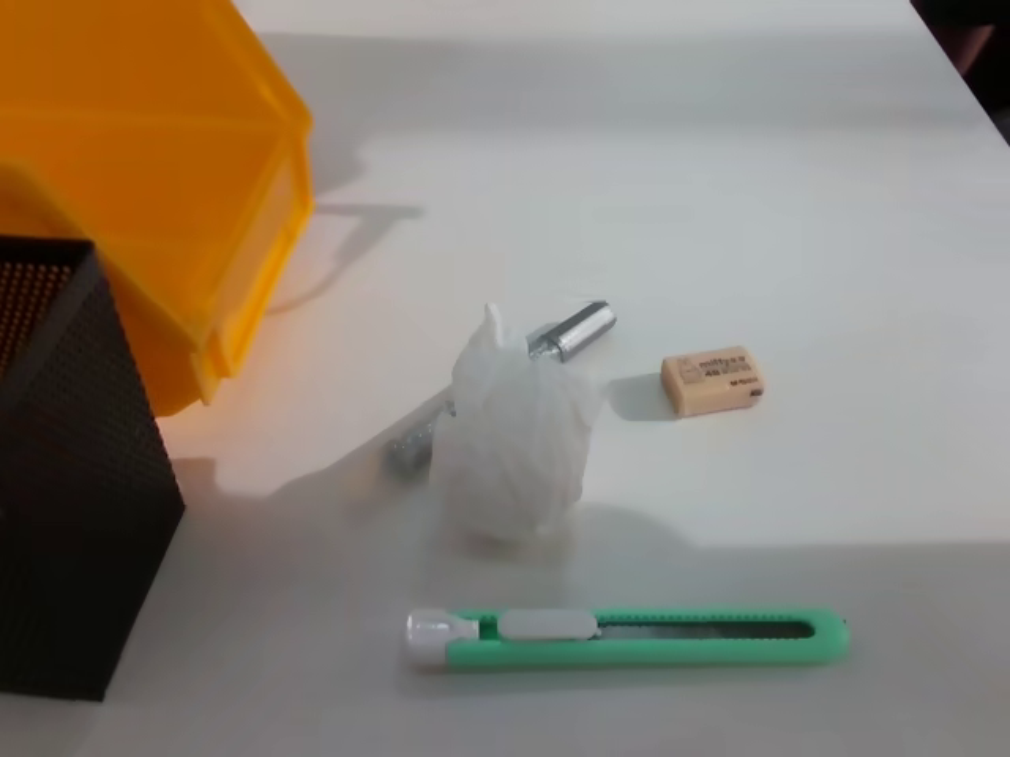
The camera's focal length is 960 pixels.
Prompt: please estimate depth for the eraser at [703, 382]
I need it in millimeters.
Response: 347 mm

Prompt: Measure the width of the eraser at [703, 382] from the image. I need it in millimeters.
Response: 22 mm

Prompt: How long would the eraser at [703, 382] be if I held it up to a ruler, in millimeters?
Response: 34 mm

